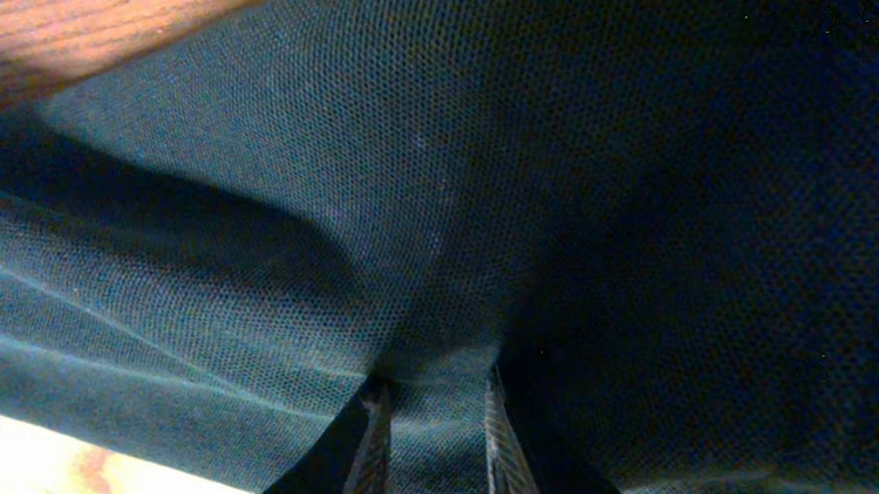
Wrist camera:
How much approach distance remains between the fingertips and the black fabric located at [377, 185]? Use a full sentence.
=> The axial distance from the jaws to the black fabric located at [377, 185] is 14 millimeters.
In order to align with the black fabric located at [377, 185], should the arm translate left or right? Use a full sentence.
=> The black fabric located at [377, 185] lies to the gripper's left.
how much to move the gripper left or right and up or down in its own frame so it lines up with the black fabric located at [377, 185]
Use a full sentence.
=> In the gripper's frame, pointing the fingers straight at the black fabric located at [377, 185] calls for a shift of 12 millimeters to the left and 45 millimeters up.
